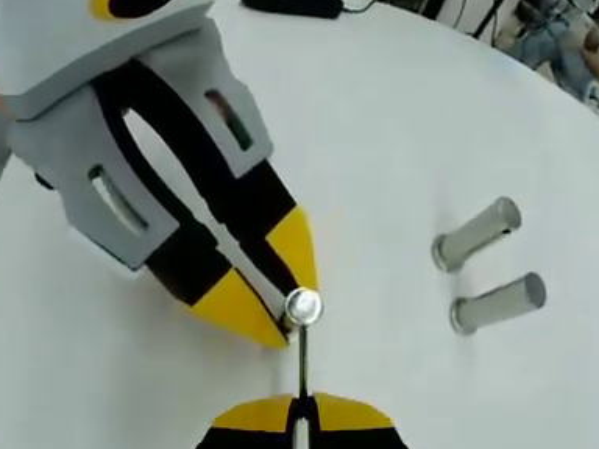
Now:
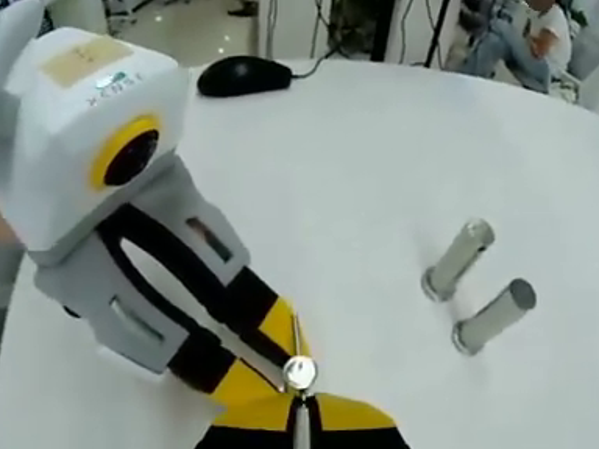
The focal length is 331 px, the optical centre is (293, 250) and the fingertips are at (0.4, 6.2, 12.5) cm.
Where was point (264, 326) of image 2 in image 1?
[272, 237]
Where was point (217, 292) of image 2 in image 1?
[225, 183]
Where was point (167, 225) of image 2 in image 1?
[181, 94]
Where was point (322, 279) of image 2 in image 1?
[336, 217]
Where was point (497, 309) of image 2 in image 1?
[503, 297]
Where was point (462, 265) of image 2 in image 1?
[479, 242]
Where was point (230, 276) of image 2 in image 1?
[244, 168]
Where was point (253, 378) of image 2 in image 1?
[247, 297]
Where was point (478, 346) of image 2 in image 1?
[472, 328]
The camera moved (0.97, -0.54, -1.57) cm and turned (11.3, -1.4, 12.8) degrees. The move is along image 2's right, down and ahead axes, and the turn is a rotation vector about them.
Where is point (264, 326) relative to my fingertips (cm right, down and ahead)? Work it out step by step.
Same point in image 1: (272, 237)
Lens distortion: small
Without the rotation = (272, 237) rotated by (-11.3, 1.4, -12.8) degrees = (285, 306)
Shift in x = 285 - 264 = 21 px
Pixels from centre = 285 - 293 = -8 px
Depth = (focal length · move right - pixels from centre · move ahead) / shift = (331 · 0.97 - (-8) · (-1.57)) / 21 = (321.07 - 12.56) / 21 = 308.51 / 21 = 14.7 cm
Right of the camera = (x - centre x) · depth / focal length = (264 - 293) · 14.7 / 331 = -1.3 cm
Down from the camera = (y - centre y) · depth / focal length = (326 - 250) · 14.7 / 331 = 3.4 cm
From the fingertips = (right, down, depth) - fingertips = (-1.3, 3.4, 14.7) - (0.4, 6.2, 12.5) = (-1.7, -2.8, 2.2) cm
Between the fingers? no
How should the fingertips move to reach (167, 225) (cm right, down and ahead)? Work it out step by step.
Same point in image 1: (181, 94)
Lens distortion: too large to triangulate
Estimated depth ≈ 13.4 cm
Right of the camera ≈ -5.4 cm
Down from the camera ≈ -1.1 cm
From the fingertips = (right, down, depth) - fingertips = (-5.4, -1.1, 13.4) - (0.4, 6.2, 12.5) = (-5.8, -7.3, 0.9) cm
Between the fingers? no
